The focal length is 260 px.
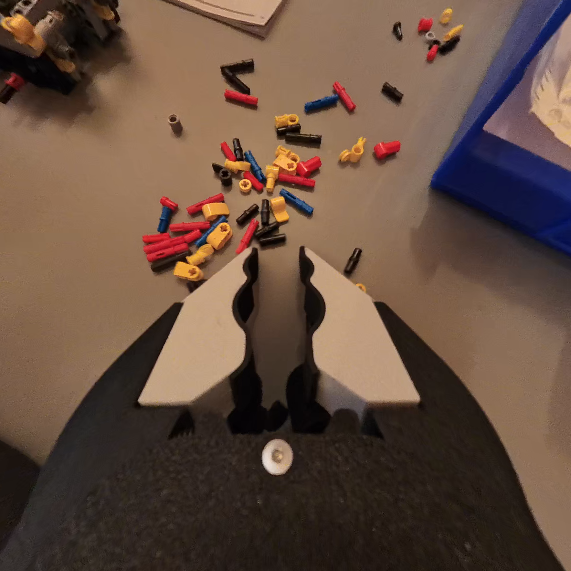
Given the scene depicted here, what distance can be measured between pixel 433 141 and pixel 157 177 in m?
0.187

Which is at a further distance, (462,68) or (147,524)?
(462,68)

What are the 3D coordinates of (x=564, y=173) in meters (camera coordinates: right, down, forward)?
(0.123, -0.050, 0.115)

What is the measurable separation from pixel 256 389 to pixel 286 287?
2.28 inches

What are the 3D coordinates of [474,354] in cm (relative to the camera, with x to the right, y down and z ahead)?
(10.7, 3.8, 15.0)

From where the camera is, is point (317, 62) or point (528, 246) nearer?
point (528, 246)

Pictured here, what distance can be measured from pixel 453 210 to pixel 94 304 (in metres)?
0.225

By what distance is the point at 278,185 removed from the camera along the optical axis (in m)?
0.166

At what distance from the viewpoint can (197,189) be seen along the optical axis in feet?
0.534

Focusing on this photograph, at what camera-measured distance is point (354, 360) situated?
7.4 centimetres

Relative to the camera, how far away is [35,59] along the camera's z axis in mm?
150

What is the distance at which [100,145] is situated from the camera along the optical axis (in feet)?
0.544

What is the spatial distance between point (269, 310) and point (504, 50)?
219mm

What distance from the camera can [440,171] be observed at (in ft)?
0.443

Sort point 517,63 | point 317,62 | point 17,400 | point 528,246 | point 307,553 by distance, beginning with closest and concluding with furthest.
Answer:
point 307,553, point 517,63, point 17,400, point 528,246, point 317,62

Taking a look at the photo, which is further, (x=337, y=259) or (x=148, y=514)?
(x=337, y=259)

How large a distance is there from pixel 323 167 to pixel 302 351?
11.8 cm

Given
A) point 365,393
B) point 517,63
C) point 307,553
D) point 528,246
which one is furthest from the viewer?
point 528,246

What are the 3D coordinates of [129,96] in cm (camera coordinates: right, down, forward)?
(-10.8, -13.1, 17.4)

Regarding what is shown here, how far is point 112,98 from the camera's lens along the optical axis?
0.173 m

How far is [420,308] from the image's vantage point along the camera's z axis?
0.505 feet

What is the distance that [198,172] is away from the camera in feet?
0.542

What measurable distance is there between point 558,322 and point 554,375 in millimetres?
31
